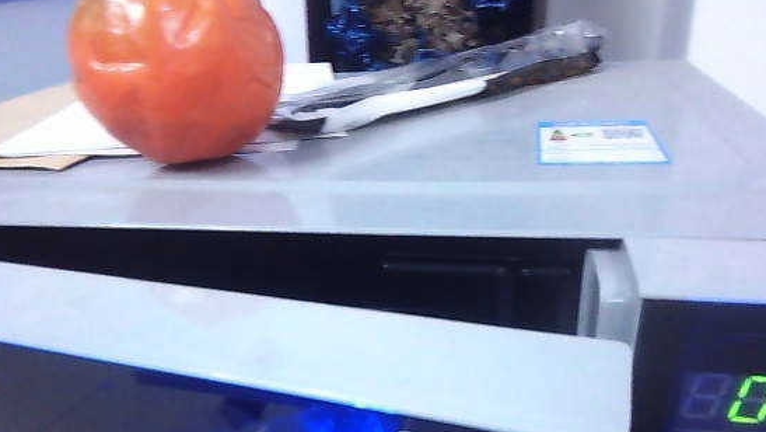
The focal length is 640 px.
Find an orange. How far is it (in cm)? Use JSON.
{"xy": [177, 65], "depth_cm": 21.7}
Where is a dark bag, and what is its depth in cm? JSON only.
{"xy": [450, 72], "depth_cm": 35.3}
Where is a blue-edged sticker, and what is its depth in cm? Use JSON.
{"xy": [602, 142], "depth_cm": 26.8}
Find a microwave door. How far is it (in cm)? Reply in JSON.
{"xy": [269, 344], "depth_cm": 14.5}
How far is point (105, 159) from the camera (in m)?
0.29
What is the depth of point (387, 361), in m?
0.14
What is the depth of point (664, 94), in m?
0.34
